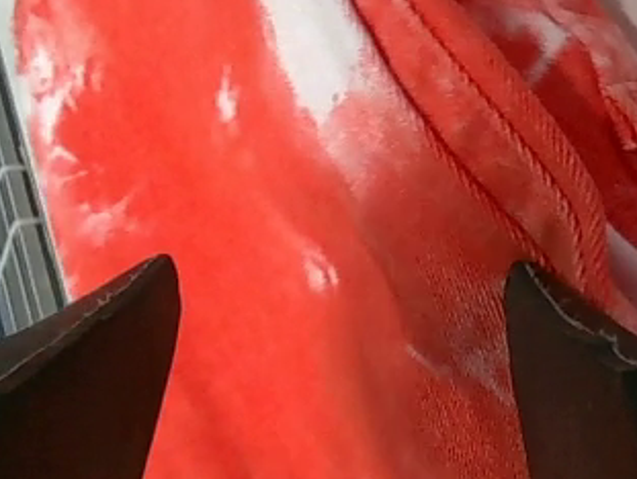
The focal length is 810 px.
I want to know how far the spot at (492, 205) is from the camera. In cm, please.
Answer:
Approx. 14.2 cm.
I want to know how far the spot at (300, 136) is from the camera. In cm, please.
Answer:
Approx. 17.6 cm.
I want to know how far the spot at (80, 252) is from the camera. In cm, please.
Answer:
Approx. 27.1 cm.
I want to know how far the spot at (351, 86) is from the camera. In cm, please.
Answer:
Approx. 15.7 cm.
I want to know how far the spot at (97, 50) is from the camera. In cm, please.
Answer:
Approx. 27.3 cm.
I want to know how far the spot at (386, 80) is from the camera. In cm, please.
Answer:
Approx. 15.0 cm.
